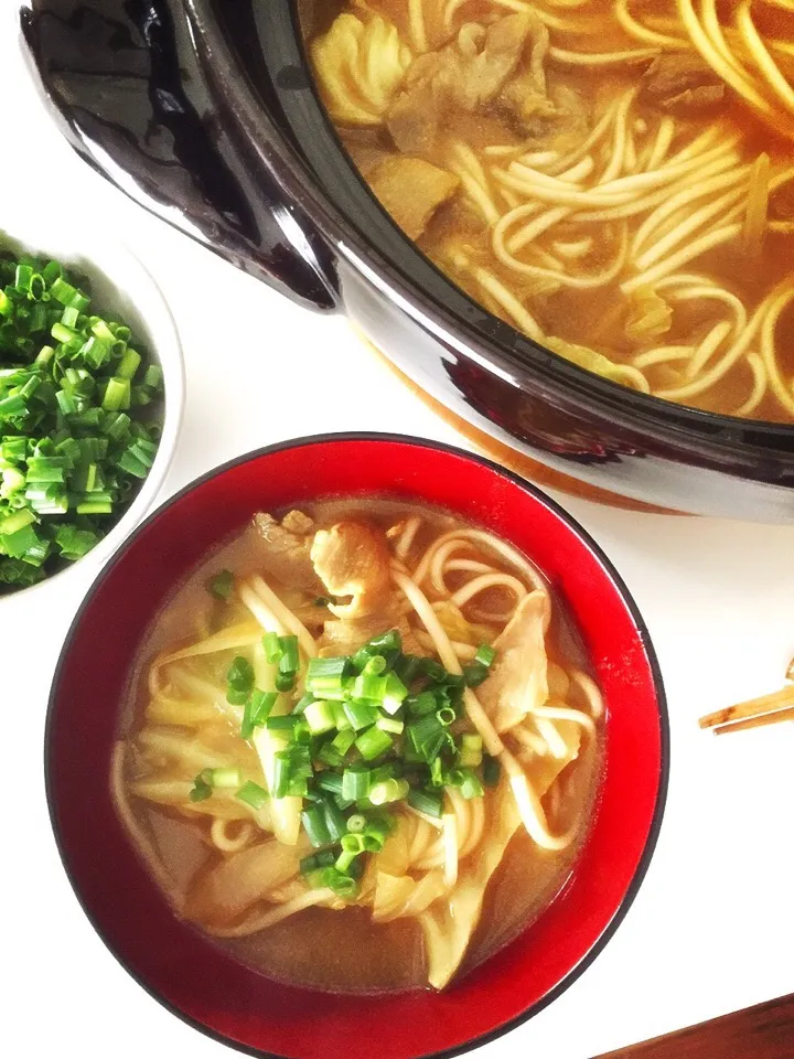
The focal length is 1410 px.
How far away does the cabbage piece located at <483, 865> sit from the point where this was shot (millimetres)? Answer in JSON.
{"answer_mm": 285}
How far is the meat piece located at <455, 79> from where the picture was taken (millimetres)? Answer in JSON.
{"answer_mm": 276}
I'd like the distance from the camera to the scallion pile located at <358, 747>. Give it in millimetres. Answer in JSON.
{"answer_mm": 278}
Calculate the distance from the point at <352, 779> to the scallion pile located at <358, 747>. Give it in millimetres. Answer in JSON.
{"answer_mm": 7}
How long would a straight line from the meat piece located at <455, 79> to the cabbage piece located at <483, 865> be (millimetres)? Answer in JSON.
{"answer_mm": 156}
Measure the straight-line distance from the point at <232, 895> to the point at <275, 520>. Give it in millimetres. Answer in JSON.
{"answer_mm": 77}
